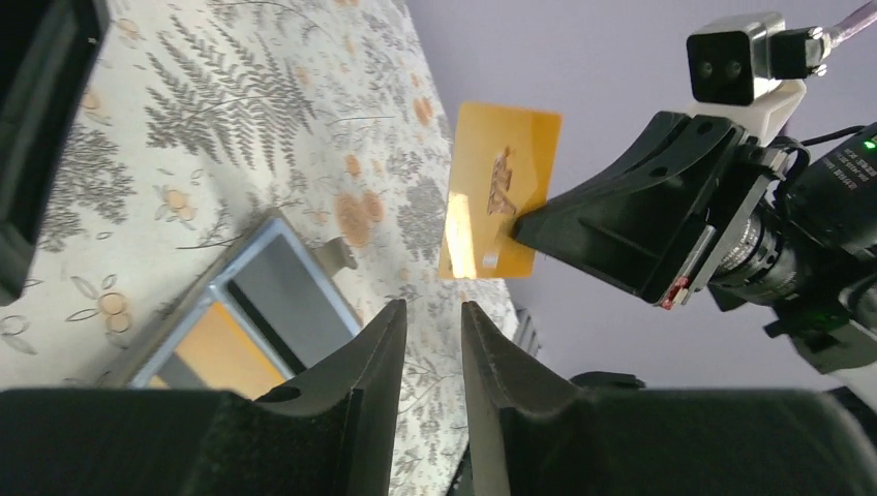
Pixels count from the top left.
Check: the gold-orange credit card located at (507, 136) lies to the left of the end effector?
No
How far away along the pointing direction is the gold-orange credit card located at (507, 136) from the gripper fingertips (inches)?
The gold-orange credit card located at (507, 136): 3.7 inches.
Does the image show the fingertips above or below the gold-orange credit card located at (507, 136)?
The fingertips appear below the gold-orange credit card located at (507, 136) in the image.
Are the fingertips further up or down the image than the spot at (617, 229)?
In the image, the fingertips appear further down.
